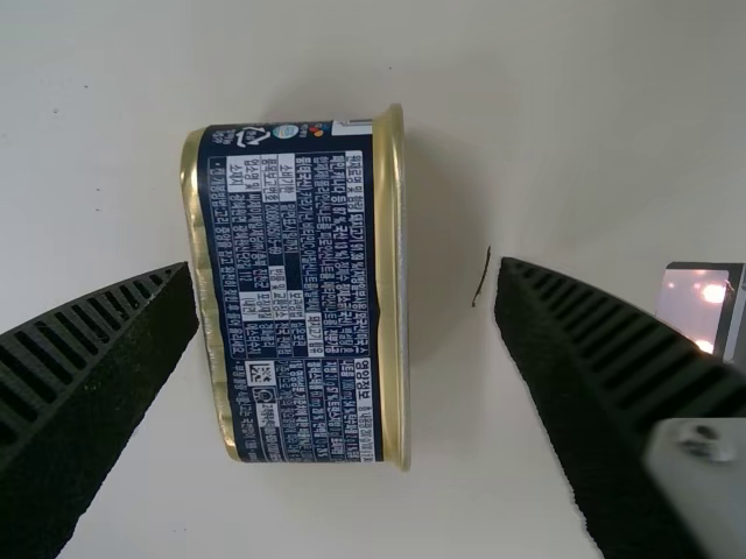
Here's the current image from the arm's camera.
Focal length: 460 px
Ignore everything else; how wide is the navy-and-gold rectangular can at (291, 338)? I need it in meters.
Approximately 0.050 meters.
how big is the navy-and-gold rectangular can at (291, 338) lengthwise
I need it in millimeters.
Roughly 88 millimeters at its longest.
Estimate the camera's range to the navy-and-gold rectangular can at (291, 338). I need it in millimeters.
110 millimeters or so.
